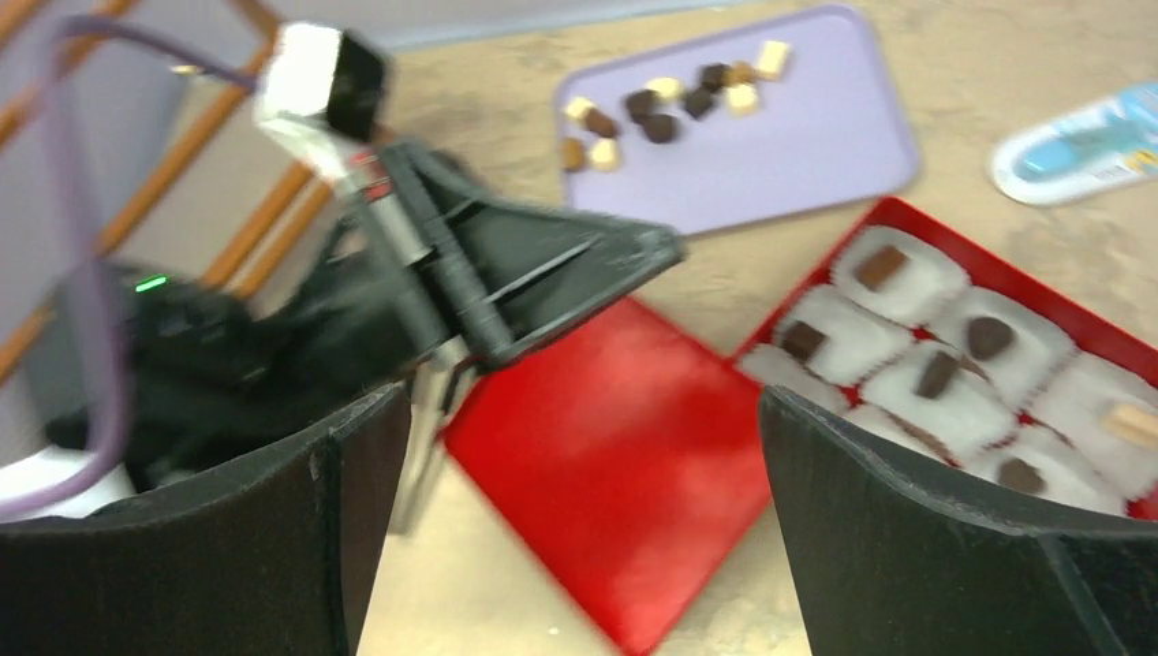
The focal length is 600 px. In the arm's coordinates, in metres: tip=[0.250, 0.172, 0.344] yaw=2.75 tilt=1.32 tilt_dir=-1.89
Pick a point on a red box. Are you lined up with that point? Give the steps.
Red box: at (1099, 338)
Going straight down, the gripper lands at: (703, 528)
Error right in the image ≈ 0.271 m
Error up in the image ≈ 0.108 m
Image right, in the arm's axes = (cos(yaw), sin(yaw)) = (cos(2.75), sin(2.75)) = (-0.924, 0.382)
Image up, in the arm's axes = (-sin(yaw), cos(yaw)) = (-0.382, -0.924)
Move = error right × image right + error up × image up = 0.271 × (-0.924, 0.382) + 0.108 × (-0.382, -0.924) = (-0.292, 0.004) m
Goal = tip + move = (0.250, 0.172) + (-0.292, 0.004) = (-0.042, 0.176) m
Length of the move = √((-0.292)² + 0.004²) = 0.292 m
Lined up (within 0.02 m)? 0.292 ≥ 0.02, so no
